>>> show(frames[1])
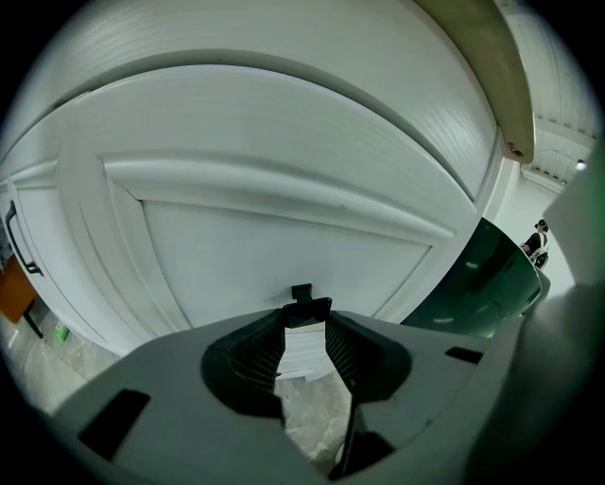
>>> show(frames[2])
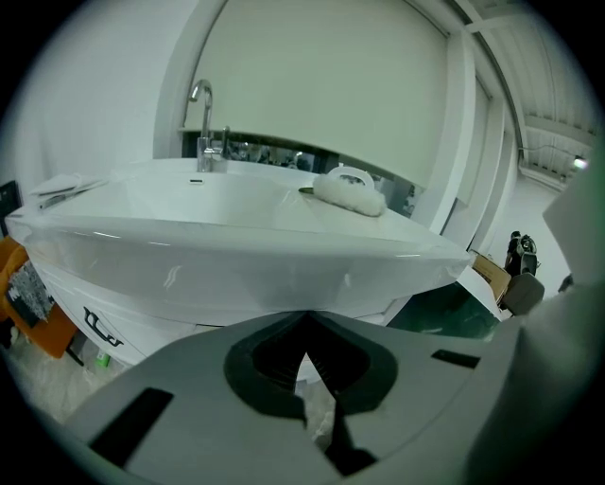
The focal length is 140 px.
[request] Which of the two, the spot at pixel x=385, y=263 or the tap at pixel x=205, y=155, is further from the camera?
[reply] the tap at pixel x=205, y=155
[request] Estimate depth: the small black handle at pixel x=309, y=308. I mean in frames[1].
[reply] 9.6 cm
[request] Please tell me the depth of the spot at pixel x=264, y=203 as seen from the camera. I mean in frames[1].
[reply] 7.4 cm
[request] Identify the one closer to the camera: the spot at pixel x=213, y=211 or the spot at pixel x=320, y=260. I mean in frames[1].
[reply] the spot at pixel x=213, y=211
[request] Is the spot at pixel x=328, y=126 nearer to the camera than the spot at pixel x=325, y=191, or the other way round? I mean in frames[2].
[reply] the spot at pixel x=325, y=191
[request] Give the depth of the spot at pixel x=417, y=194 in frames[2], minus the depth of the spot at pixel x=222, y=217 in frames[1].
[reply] 87.6 cm
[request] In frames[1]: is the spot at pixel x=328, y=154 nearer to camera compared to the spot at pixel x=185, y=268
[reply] yes
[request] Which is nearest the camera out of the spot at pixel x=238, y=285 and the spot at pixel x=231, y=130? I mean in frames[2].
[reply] the spot at pixel x=238, y=285
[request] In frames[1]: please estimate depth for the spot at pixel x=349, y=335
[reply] 6.7 cm
